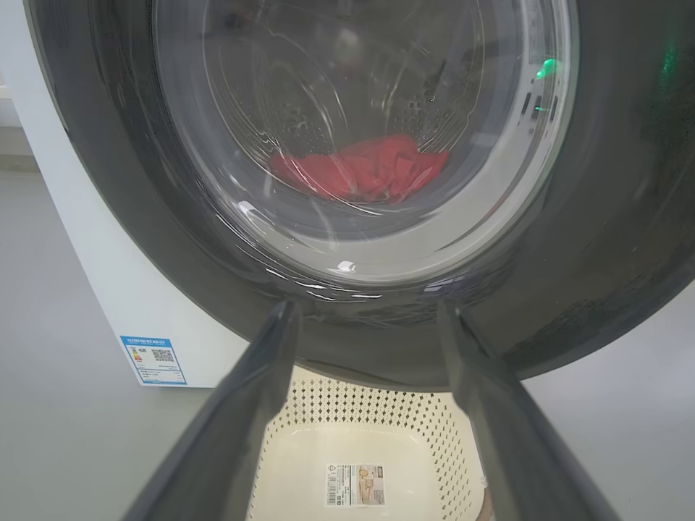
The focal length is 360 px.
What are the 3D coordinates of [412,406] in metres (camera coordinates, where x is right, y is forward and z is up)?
(0.100, 0.532, -0.225)

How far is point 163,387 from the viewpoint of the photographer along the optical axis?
61.6 cm

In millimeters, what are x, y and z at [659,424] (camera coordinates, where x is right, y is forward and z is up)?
(593, 608, -312)

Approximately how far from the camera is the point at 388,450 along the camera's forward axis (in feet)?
1.75

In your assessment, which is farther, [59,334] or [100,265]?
[59,334]

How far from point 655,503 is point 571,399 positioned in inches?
7.75

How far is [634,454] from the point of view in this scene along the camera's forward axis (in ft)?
1.83

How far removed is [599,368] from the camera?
715 mm

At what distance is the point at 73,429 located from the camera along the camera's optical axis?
536 millimetres

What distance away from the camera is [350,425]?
564mm

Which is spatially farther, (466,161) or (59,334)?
(59,334)

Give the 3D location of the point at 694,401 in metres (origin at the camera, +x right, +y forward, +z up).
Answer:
(0.719, 0.656, -0.291)

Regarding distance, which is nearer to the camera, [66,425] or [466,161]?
[466,161]

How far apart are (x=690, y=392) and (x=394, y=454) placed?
2.196 feet

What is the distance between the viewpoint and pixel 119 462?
50.2 centimetres

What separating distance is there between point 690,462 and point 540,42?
731 mm

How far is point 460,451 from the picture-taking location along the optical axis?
39.7cm

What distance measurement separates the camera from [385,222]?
43.4cm

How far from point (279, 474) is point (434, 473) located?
0.22m

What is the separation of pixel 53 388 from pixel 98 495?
222 millimetres

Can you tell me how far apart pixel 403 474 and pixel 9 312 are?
0.81 metres
